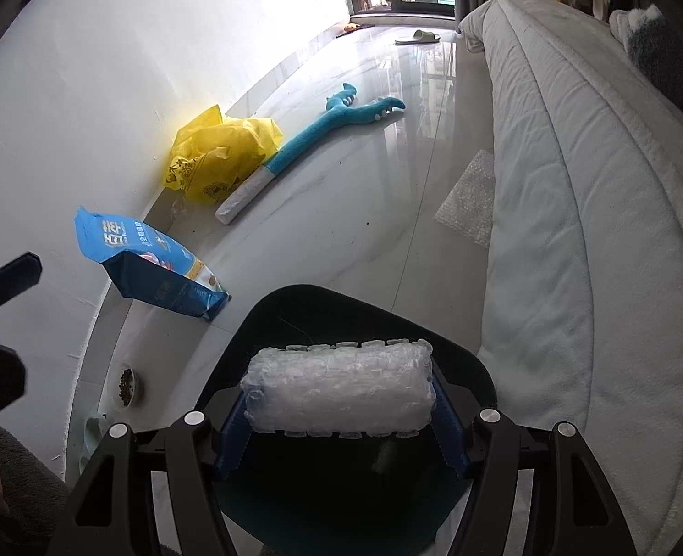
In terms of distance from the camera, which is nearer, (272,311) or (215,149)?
(272,311)

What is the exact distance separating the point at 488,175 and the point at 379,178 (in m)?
0.27

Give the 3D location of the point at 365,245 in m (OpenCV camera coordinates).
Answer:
(0.049, -0.066, 0.576)

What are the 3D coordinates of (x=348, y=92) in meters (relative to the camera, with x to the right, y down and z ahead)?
(0.023, -0.634, 0.812)

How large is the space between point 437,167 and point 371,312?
0.55 metres

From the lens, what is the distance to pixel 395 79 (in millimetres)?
871

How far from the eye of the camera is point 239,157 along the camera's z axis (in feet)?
2.14

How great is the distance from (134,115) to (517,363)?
91.8 centimetres

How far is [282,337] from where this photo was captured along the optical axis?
0.24m

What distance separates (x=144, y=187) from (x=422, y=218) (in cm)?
75.2

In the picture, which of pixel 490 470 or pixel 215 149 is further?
pixel 215 149

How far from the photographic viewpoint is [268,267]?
604 mm

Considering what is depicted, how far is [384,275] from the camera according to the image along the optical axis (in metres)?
0.54

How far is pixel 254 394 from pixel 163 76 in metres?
0.92

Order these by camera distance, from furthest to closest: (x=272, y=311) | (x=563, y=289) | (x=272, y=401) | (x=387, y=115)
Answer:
(x=387, y=115) → (x=272, y=311) → (x=563, y=289) → (x=272, y=401)

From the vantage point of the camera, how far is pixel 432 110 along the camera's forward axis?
2.427ft

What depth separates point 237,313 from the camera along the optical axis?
0.57 metres

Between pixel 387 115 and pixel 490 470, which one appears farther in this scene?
pixel 387 115

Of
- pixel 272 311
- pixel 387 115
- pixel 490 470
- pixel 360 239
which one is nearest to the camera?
pixel 490 470

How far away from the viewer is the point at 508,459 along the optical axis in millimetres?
51

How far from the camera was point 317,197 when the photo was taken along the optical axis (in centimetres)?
66.2

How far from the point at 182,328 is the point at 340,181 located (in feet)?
1.72

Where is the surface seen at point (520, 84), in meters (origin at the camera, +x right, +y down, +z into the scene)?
(0.223, -0.245, 0.237)
